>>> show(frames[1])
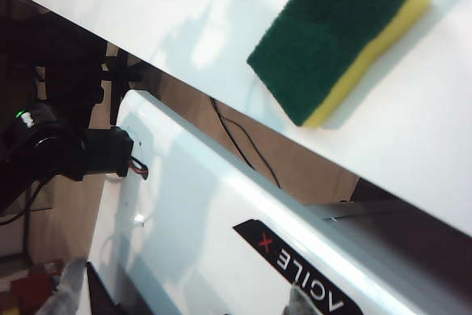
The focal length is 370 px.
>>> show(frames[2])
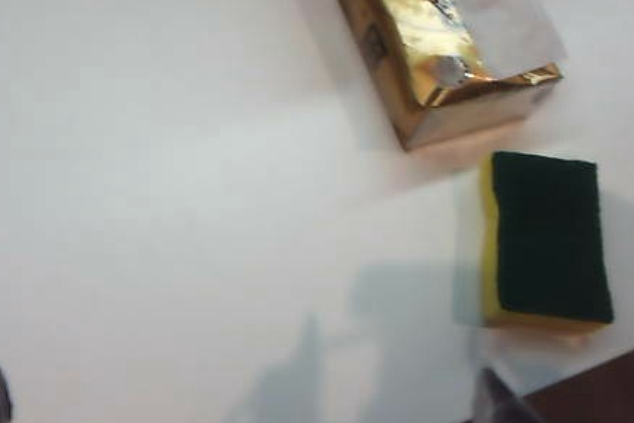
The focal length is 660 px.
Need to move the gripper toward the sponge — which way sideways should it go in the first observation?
right

